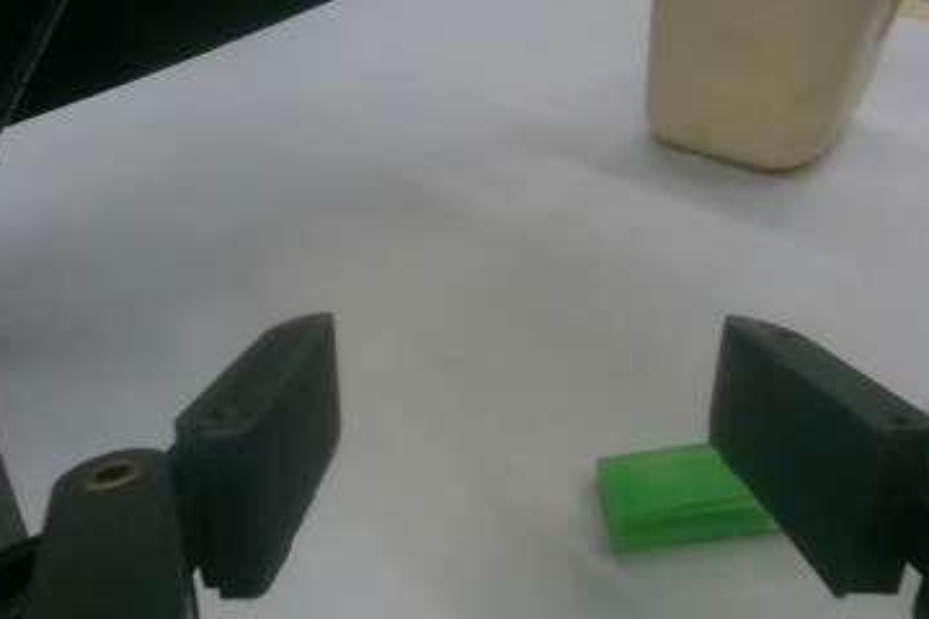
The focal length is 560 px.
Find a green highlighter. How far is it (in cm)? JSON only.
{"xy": [677, 499], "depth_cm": 14.2}
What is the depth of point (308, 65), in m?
0.41
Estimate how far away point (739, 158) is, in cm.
25.2
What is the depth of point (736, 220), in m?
0.23
